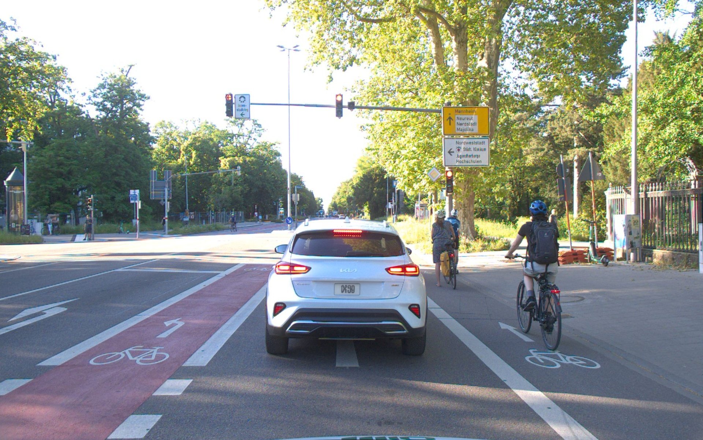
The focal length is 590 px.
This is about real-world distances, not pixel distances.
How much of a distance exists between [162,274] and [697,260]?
13132mm

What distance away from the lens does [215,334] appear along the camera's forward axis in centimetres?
770

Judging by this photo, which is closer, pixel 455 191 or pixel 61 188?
pixel 455 191

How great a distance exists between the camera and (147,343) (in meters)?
7.14

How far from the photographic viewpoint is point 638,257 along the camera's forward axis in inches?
640

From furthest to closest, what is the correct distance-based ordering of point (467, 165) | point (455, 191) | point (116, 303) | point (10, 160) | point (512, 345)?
point (10, 160), point (455, 191), point (467, 165), point (116, 303), point (512, 345)

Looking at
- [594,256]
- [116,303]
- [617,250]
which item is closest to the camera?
[116,303]

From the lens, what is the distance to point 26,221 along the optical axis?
154ft

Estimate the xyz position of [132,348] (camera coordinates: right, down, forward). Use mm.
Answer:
(-2649, 1478, 6970)

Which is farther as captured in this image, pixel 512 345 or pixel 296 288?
pixel 512 345

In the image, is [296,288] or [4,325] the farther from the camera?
[4,325]

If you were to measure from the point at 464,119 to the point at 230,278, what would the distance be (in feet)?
38.2

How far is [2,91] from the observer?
1871 centimetres

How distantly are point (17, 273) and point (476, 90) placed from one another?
1876cm

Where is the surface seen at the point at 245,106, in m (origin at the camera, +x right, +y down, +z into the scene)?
(-4.26, -3.99, 22.57)

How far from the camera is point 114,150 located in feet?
203

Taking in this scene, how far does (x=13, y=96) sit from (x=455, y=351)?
57.3 feet

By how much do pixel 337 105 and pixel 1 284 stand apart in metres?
12.7

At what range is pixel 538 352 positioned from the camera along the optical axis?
7.01 meters

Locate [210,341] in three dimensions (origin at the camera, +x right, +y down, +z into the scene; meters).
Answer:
(-1.81, 1.46, 7.29)

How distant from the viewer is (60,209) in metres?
58.0

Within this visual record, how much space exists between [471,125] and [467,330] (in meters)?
15.2

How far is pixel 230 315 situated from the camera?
927 cm
